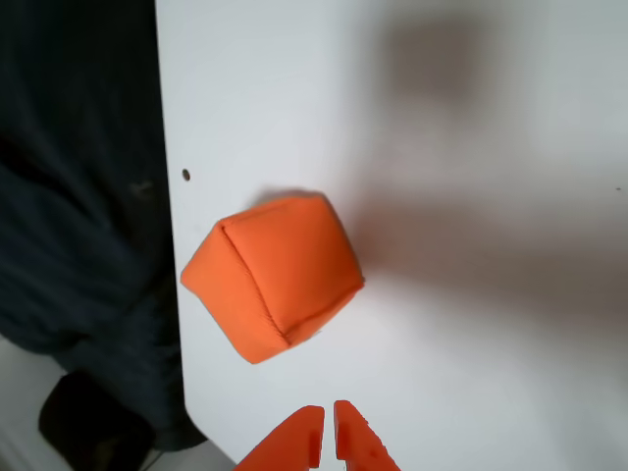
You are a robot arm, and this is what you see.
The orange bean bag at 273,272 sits 5.3 inches from the camera.
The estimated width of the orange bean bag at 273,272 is 3.0 inches.
